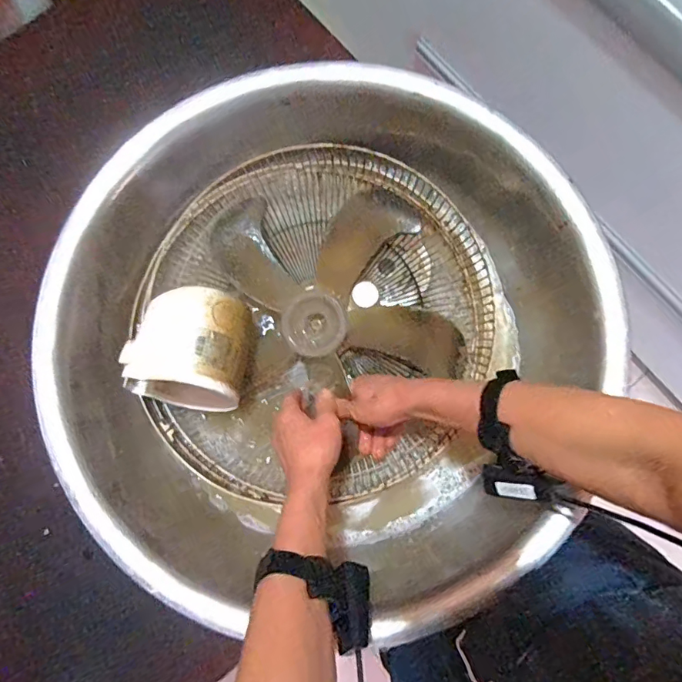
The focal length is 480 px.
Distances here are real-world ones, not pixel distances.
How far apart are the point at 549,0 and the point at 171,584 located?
1.069 metres

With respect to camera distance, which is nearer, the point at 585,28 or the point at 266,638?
the point at 266,638

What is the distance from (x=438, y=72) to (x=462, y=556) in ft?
3.702

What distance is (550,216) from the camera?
55.5cm

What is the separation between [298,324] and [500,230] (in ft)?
1.054

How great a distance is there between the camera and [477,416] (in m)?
0.444

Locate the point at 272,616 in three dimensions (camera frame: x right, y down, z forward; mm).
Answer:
(-52, 209, 364)

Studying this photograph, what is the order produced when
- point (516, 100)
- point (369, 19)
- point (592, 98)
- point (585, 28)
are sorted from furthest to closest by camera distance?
point (369, 19), point (516, 100), point (592, 98), point (585, 28)

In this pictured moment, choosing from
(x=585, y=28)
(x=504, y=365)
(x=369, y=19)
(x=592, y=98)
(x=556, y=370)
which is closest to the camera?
(x=556, y=370)

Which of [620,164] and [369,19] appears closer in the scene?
[620,164]

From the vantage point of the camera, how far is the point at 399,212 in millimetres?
644

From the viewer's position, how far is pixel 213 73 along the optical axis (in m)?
1.141

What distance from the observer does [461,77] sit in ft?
3.778

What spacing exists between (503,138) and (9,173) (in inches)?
47.25

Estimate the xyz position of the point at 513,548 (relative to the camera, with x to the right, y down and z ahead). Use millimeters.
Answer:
(175, 210, 485)

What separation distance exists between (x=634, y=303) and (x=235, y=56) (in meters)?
1.112

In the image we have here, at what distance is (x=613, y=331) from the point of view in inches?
19.87

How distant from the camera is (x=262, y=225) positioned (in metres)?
0.659

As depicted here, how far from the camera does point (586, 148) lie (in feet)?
3.328

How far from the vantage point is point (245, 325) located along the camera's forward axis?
58.6cm

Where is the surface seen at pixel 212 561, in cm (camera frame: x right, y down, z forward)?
(-14.2, 24.2, 52.7)

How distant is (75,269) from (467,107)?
486mm
